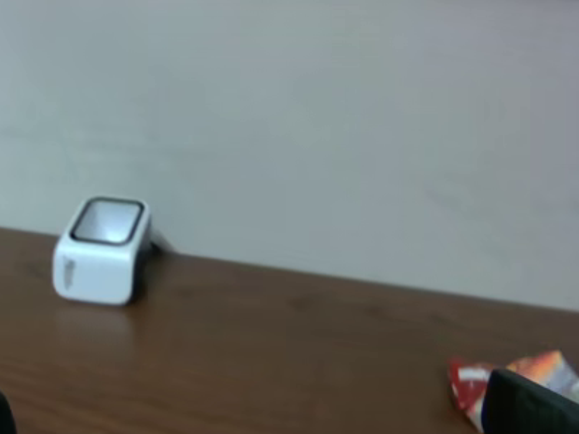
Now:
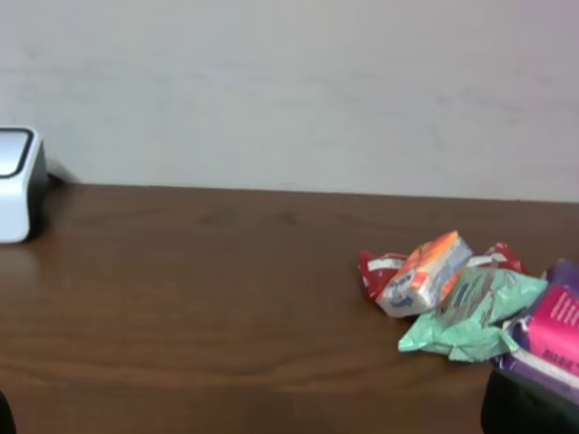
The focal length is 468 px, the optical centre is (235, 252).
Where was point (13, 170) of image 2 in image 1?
[124, 238]
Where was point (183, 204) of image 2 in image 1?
[271, 285]
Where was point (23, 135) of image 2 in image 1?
[136, 208]
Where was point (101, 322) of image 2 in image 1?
[190, 396]
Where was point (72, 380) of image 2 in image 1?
out of view
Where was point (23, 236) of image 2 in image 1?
[125, 300]
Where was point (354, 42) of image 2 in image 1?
[454, 148]
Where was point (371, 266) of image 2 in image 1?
[462, 375]
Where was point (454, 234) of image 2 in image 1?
[557, 354]
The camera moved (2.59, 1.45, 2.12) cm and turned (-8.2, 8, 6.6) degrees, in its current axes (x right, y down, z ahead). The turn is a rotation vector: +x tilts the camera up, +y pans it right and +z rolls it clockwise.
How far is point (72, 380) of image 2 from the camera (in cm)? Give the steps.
Match in image 1: out of view, so can't triangulate
Estimated depth ≈ 32.0 cm
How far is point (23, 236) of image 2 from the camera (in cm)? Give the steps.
Match in image 1: (125, 300)
Lens distortion: small
Corrected for the turn = (125, 300) rotated by (8.2, -8, -6.6) degrees = (57, 250)
Shift in x = 57 - 23 = 34 px
Pixels from centre = 57 - 235 = -178 px
Depth = (focal length · move right - pixels from centre · move ahead) / shift = (468 · 2.59 - (-178) · 2.12) / 34 = (1212.12 - (-377.36)) / 34 = 1589.48 / 34 = 46.7 cm
